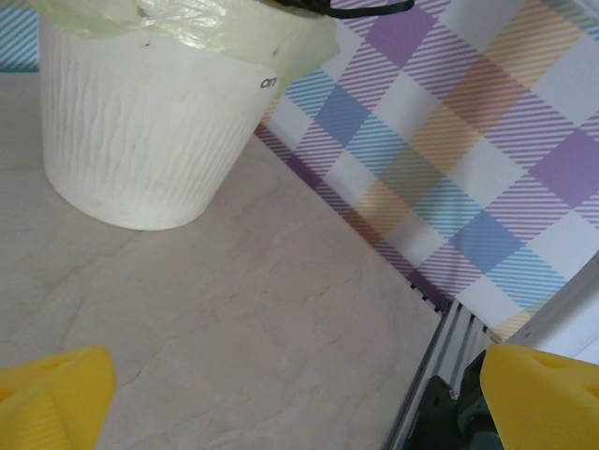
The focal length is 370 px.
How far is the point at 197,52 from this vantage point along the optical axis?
11.20 inches

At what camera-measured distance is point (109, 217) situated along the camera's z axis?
1.405ft

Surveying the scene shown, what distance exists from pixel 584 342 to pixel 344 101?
1.776 ft

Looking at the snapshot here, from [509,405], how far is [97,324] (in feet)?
1.209

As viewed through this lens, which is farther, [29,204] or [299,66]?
[29,204]

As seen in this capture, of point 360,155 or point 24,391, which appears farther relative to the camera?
point 360,155

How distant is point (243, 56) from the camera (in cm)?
30.1

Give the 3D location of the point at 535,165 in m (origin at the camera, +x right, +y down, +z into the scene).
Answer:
(0.376, -0.094, 0.566)

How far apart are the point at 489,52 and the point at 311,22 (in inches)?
14.85

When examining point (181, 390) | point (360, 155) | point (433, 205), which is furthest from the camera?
point (360, 155)

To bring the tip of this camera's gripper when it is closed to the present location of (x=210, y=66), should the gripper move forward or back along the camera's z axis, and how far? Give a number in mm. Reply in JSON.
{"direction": "forward", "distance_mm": 204}

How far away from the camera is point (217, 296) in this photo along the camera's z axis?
44.6cm

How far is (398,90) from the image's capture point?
0.640 metres

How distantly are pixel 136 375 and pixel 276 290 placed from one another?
207 millimetres

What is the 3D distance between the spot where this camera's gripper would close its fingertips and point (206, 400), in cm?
31.2

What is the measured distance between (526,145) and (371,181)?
0.265 metres

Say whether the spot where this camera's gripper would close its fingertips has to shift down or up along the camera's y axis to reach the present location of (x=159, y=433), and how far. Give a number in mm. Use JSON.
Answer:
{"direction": "down", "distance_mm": 148}

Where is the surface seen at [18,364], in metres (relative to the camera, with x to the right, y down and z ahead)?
(-0.233, 0.116, 0.307)

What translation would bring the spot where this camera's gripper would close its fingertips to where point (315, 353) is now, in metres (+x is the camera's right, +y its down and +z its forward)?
(0.027, 0.125, 0.367)

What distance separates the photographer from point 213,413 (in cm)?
35.5

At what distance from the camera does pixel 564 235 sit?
0.577m

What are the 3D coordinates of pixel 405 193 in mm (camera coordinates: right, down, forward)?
(211, -62, 694)

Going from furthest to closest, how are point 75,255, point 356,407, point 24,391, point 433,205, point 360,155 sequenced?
point 360,155 > point 433,205 > point 356,407 > point 75,255 > point 24,391

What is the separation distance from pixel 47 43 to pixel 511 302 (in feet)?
2.469

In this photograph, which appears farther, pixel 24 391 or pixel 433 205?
pixel 433 205

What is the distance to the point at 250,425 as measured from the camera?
365mm

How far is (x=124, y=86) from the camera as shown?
0.304 metres
